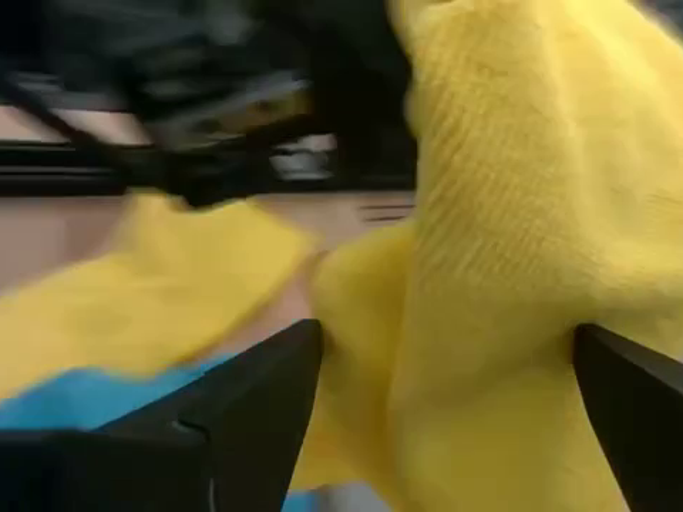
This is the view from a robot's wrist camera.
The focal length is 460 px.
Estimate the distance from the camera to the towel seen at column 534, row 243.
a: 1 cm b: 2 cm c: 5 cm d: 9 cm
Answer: d
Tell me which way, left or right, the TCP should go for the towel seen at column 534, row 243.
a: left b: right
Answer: b
